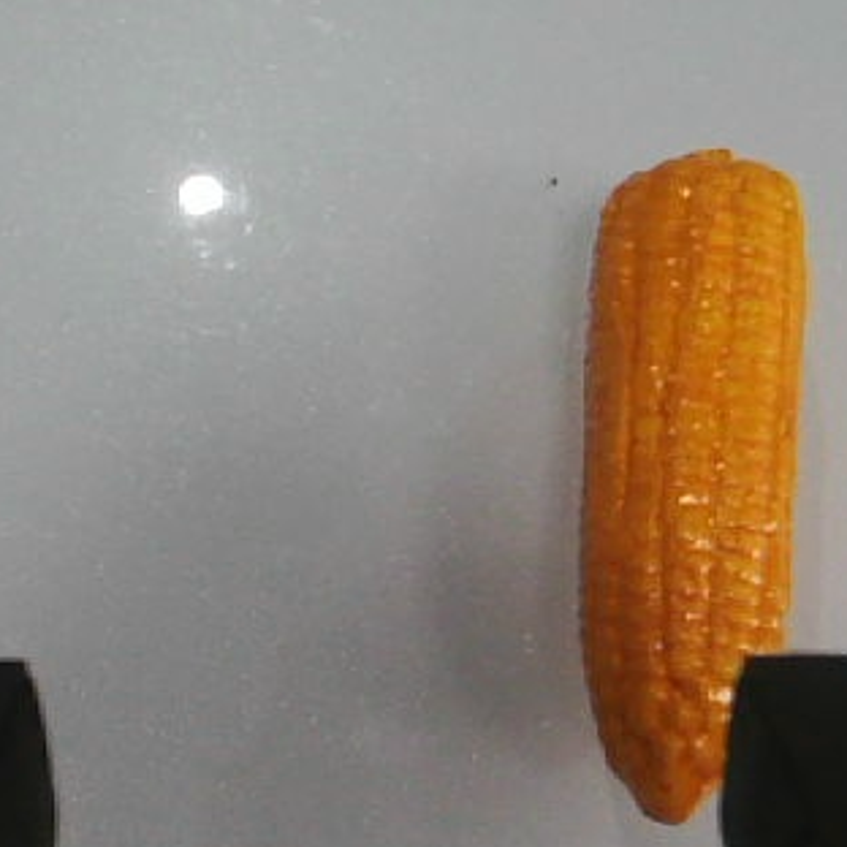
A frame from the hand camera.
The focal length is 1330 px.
(1) What is the distance between the camera and the corn at 699,256? [cm] Return JSON.
Solution: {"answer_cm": 26.8}
(2) Along whichever side is longest, how long is the corn at 699,256? [cm] Return JSON.
Solution: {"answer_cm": 13.3}
(3) Hey, how wide's the corn at 699,256? [cm] Return JSON.
Solution: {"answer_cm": 4.0}
